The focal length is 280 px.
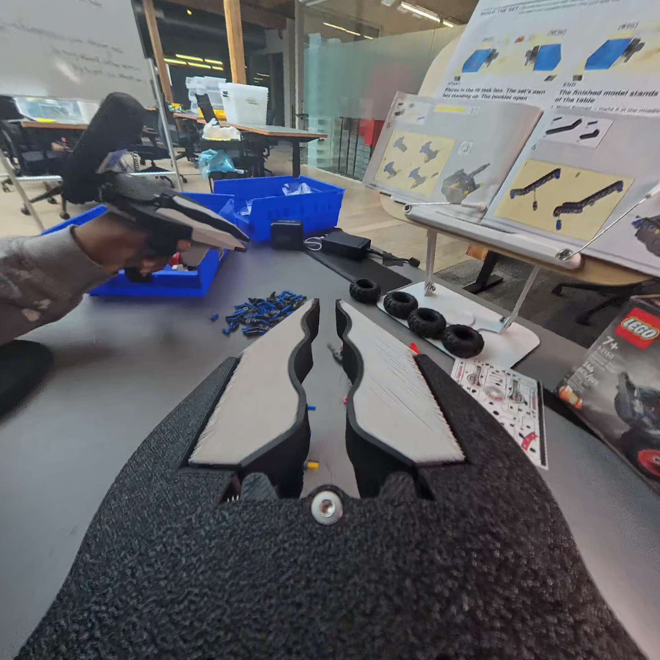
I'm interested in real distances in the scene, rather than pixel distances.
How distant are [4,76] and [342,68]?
15.625 ft

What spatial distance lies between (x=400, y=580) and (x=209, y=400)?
6.0cm

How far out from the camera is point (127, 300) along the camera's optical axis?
1.473 feet

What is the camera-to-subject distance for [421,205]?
0.371 meters

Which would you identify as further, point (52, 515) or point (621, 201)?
point (621, 201)

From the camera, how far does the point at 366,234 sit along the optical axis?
2.777 metres

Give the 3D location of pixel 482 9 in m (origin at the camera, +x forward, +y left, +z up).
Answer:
(0.340, -0.188, 0.393)

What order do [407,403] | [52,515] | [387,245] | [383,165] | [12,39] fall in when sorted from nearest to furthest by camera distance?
[407,403]
[52,515]
[383,165]
[12,39]
[387,245]

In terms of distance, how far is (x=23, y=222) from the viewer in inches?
95.44

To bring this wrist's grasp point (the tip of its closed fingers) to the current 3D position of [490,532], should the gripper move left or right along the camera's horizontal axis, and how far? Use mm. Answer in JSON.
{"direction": "right", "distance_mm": 28}

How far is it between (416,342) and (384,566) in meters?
0.387

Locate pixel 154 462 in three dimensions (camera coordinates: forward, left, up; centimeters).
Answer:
(6.3, 4.0, -3.0)

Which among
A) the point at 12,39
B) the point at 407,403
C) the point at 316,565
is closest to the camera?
the point at 316,565

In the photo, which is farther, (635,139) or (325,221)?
(325,221)

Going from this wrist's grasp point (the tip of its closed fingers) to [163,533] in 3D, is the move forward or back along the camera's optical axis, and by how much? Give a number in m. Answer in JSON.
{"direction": "back", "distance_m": 0.104}

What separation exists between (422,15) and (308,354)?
544.4 cm

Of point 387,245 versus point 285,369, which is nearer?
point 285,369

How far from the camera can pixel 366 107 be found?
4519 mm

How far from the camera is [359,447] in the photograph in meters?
0.072

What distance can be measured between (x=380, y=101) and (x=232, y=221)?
504.9cm

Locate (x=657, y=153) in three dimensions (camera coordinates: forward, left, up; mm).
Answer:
(248, -292, 158)

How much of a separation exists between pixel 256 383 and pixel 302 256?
580mm

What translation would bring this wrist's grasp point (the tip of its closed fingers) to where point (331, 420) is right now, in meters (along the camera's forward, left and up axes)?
(0.145, -0.001, -0.112)

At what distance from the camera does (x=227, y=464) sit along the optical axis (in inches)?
2.49

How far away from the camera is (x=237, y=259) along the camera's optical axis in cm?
59.7

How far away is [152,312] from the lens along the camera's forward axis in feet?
1.407

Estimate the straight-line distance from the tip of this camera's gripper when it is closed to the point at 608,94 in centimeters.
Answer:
36.4
